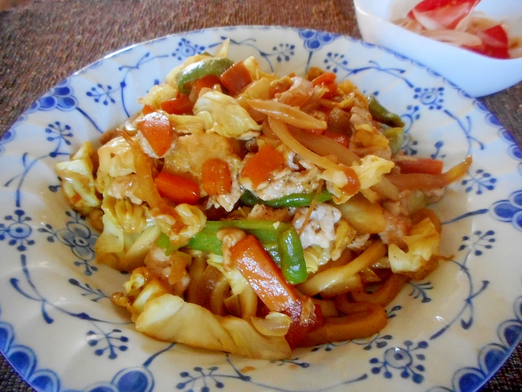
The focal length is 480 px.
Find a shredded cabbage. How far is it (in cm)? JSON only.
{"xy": [79, 180], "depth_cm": 21.4}
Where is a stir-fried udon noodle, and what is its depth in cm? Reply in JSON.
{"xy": [260, 208], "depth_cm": 19.9}
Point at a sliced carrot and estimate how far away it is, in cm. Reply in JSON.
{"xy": [274, 288], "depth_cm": 19.0}
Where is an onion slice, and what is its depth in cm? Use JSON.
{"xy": [287, 114], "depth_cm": 19.8}
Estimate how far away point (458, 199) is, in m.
0.216
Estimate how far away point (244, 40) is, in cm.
28.0
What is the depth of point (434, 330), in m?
0.171
